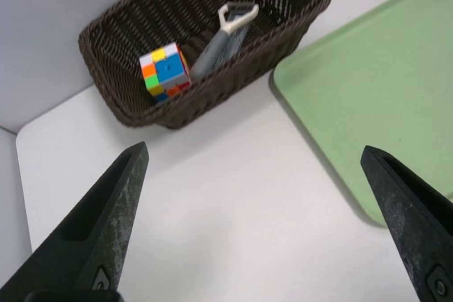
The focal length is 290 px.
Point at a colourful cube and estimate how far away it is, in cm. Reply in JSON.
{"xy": [163, 63], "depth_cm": 38.2}
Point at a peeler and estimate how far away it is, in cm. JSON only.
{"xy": [213, 47], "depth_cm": 41.4}
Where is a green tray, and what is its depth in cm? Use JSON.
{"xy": [401, 86], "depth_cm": 36.9}
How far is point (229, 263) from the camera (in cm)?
34.3
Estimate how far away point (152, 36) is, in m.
0.45
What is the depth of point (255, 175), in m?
0.38
